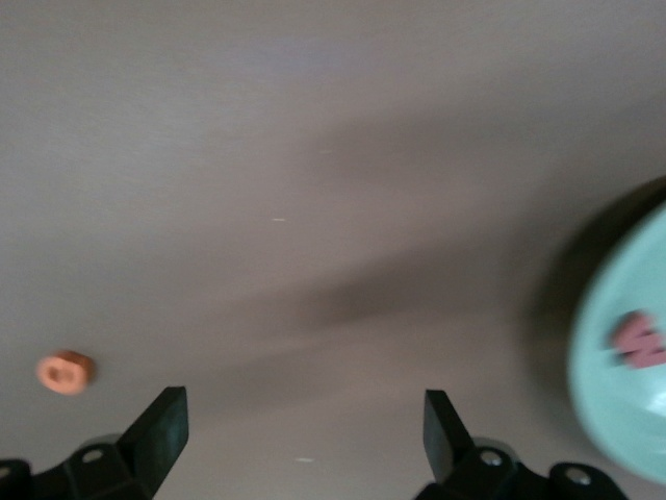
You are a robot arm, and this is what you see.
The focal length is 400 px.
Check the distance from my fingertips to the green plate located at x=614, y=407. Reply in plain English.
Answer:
Straight-line range from the fingertips to the green plate located at x=614, y=407: 19.3 cm.
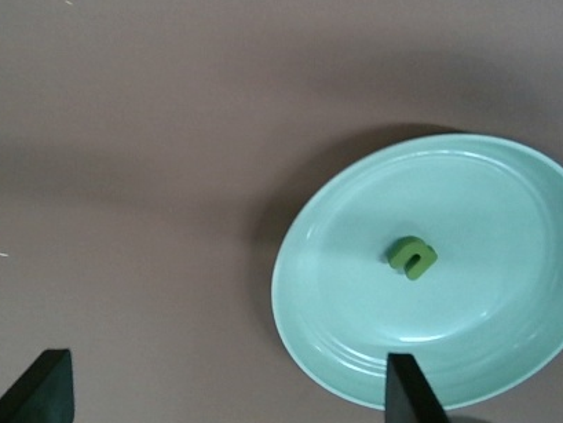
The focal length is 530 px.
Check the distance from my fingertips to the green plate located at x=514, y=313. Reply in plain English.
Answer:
Straight-line range from the fingertips to the green plate located at x=514, y=313: 25.5 cm.
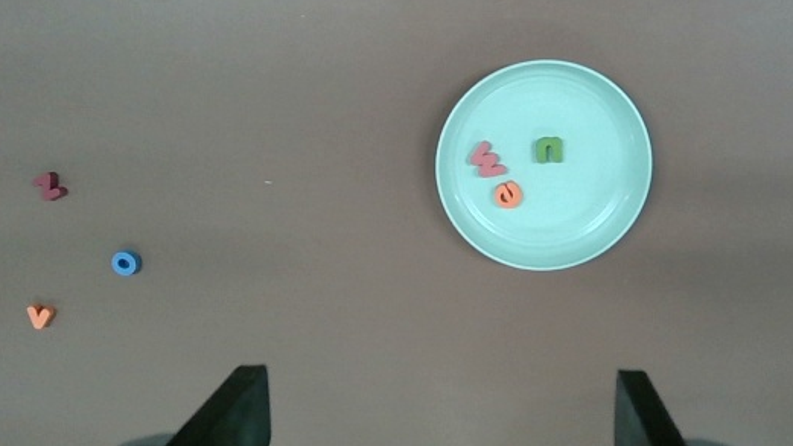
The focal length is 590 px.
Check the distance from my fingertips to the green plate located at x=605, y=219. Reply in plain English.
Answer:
Straight-line range from the fingertips to the green plate located at x=605, y=219: 42.0 cm.
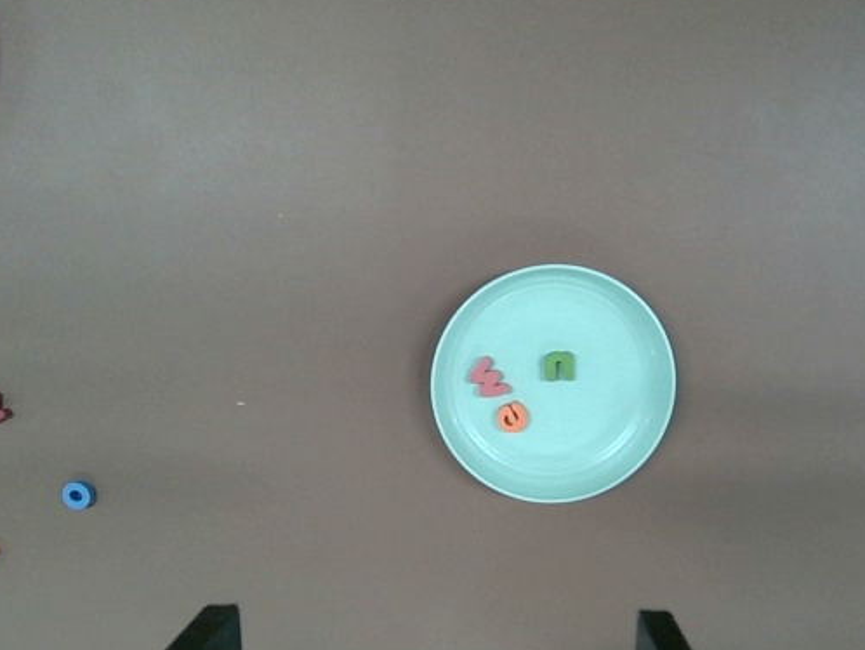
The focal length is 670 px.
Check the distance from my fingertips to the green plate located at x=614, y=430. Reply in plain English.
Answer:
Straight-line range from the fingertips to the green plate located at x=614, y=430: 42.4 cm.
